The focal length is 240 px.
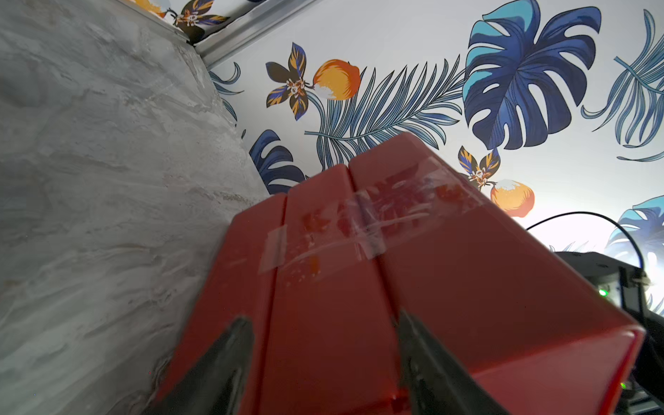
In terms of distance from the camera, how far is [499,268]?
10.1 cm

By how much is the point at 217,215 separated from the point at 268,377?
19.4cm

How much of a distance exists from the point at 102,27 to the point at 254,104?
0.841ft

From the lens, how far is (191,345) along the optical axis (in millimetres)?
153

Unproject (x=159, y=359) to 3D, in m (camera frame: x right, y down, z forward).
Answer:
(-0.110, 0.090, 0.154)

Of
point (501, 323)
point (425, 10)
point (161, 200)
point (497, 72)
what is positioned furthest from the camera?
point (497, 72)

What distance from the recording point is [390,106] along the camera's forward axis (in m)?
0.44

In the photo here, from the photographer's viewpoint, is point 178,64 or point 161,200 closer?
point 161,200

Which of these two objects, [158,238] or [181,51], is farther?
[181,51]

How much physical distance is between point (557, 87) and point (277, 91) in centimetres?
51.3

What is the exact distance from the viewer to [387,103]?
0.44m

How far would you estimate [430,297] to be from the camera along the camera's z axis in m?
0.10

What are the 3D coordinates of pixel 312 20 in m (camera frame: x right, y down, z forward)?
(-0.036, -0.312, 0.405)

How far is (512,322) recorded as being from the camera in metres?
0.09

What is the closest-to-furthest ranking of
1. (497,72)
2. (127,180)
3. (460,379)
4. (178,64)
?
(460,379) < (127,180) < (178,64) < (497,72)

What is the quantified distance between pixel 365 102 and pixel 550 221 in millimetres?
445

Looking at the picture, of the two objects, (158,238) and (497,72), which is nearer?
(158,238)

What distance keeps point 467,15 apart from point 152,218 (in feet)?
1.74

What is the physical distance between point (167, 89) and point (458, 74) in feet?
1.50

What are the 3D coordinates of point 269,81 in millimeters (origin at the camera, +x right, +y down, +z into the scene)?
(-118, -224, 438)

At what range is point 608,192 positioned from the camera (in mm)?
485

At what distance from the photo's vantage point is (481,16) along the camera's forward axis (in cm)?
39.4

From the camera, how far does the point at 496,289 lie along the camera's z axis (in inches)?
3.78
